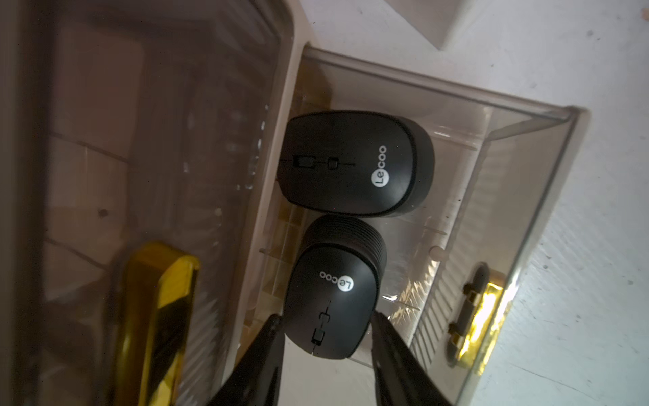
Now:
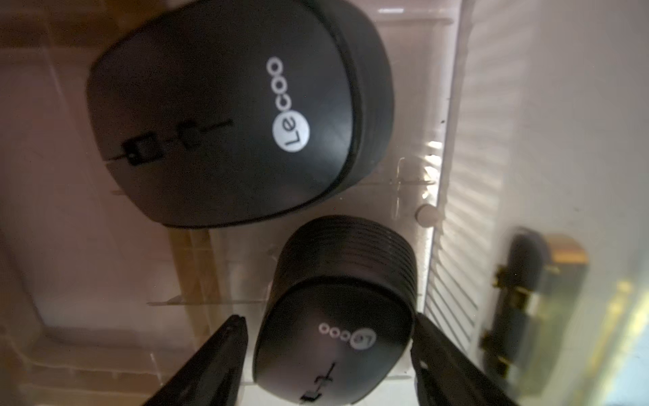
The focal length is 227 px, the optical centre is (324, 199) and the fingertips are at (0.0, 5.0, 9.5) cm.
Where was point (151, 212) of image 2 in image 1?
[286, 191]
